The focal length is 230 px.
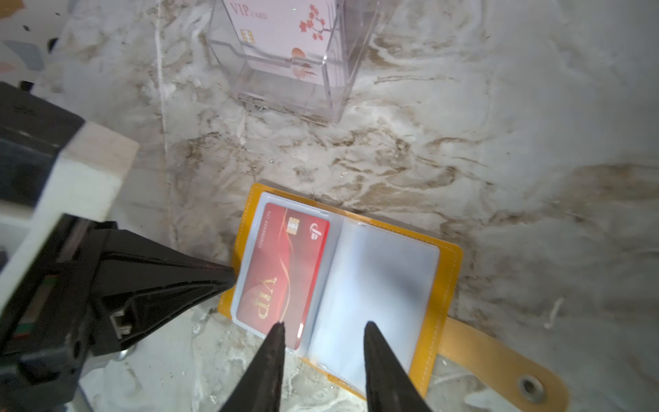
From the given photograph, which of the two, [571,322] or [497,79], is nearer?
[571,322]

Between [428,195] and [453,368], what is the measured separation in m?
0.099

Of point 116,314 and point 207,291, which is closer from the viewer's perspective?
point 116,314

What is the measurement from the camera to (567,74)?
0.140m

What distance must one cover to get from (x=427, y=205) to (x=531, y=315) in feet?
0.259

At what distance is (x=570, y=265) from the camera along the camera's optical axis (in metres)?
0.128

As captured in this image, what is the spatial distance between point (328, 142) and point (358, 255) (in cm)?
8.4

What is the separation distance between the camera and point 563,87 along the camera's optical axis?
139mm

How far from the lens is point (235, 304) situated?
17.5 centimetres

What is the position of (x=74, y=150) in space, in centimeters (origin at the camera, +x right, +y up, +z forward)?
(-9.4, 1.9, 8.7)

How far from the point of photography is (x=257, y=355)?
0.075m

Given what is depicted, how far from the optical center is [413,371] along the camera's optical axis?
0.139 meters

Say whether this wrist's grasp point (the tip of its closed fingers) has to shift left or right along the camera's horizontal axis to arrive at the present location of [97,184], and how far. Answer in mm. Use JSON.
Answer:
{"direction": "left", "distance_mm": 90}

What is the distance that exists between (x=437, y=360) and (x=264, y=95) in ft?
0.729

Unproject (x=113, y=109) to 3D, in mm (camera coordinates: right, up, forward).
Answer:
(-248, 103, 271)

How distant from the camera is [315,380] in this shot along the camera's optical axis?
16.1 cm

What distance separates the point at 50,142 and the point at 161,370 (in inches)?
7.98

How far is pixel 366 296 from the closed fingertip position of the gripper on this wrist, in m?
0.062

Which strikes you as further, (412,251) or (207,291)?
(207,291)

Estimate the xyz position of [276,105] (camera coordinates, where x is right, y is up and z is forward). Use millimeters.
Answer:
(-41, 78, 195)

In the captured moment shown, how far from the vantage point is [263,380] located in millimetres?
65

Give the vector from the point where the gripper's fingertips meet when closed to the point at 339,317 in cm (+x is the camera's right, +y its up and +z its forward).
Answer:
(1.1, -2.0, 5.9)

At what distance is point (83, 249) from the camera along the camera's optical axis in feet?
0.436

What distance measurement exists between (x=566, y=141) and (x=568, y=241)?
2.15 inches

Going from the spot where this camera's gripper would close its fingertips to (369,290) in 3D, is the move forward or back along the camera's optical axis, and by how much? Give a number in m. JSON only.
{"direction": "forward", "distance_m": 0.055}
